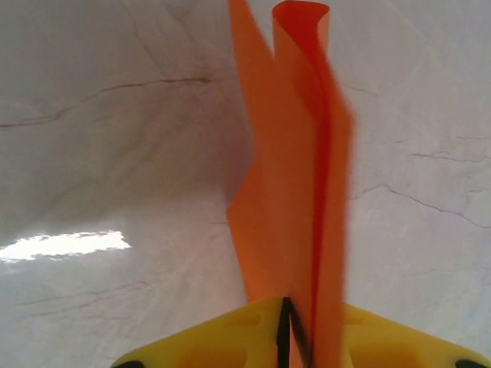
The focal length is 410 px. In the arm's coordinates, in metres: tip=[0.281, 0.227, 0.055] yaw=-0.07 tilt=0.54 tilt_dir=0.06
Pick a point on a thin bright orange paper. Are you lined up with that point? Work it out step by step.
Thin bright orange paper: pixel (268, 218)
Spot straight below the gripper: (298, 318)
Offset right in the image ≈ 0.008 m (measured in the arm's xy plane; from this camera angle, the point appears left of the landing spot)
Offset up in the image ≈ 0.009 m
Image right, in the arm's axes = (cos(yaw), sin(yaw)) = (cos(-0.07), sin(-0.07)) = (0.998, -0.070)
Image up, in the arm's axes = (-sin(yaw), cos(yaw)) = (0.070, 0.998)
Move = offset right × image right + offset up × image up = 0.008 × (0.998, -0.070) + 0.009 × (0.070, 0.998) = (0.009, 0.008) m
Goal = tip + move = (0.281, 0.227) + (0.009, 0.008) = (0.290, 0.235) m
Length of the move = √(0.009² + 0.008²) = 0.012 m
Lined up (within 0.02 m)? 0.012 < 0.02, so yes
